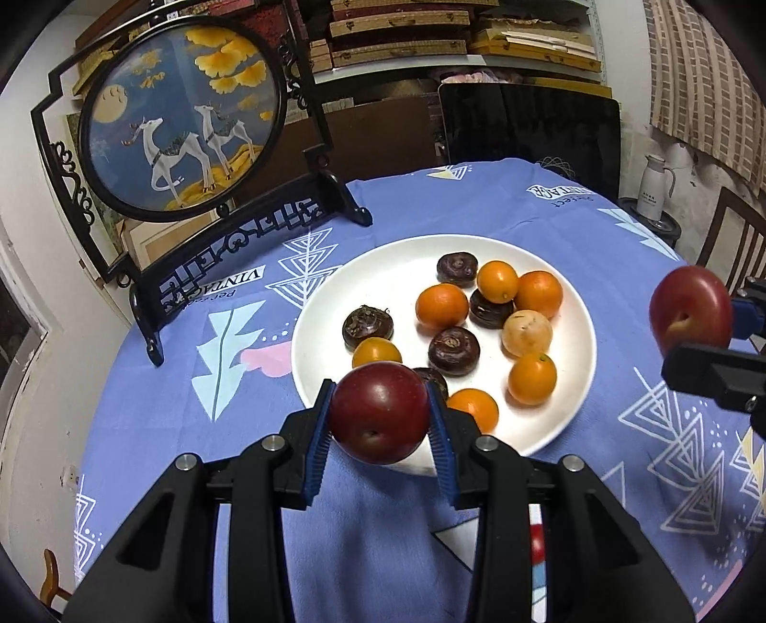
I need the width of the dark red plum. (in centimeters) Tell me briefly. Approximately 3.5 cm.
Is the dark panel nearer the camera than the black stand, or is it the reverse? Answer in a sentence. The black stand is nearer.
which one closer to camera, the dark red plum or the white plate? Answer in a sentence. The dark red plum is nearer.
